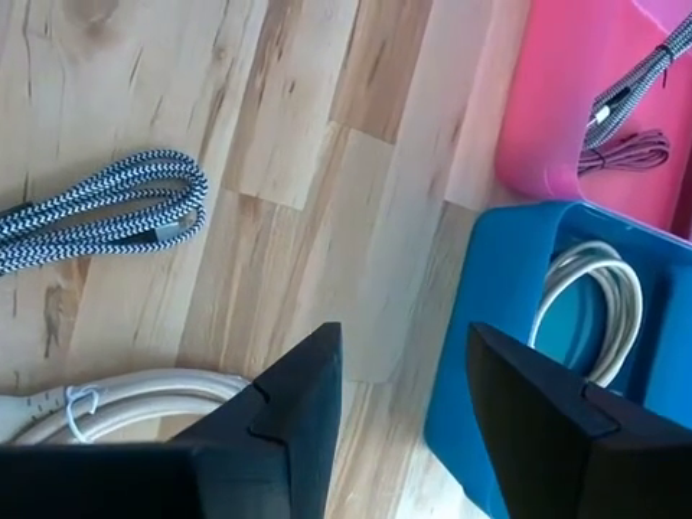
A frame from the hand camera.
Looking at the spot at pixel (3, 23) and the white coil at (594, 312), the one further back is the white coil at (594, 312).
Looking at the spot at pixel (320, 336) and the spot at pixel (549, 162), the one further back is the spot at pixel (549, 162).
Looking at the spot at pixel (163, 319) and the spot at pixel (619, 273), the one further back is the spot at pixel (619, 273).
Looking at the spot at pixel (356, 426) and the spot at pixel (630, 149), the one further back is the spot at pixel (630, 149).
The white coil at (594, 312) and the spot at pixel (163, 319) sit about 13.1 inches from each other.
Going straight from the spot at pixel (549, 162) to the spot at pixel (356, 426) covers 7.6 inches.
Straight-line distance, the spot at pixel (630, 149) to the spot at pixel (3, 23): 15.4 inches.
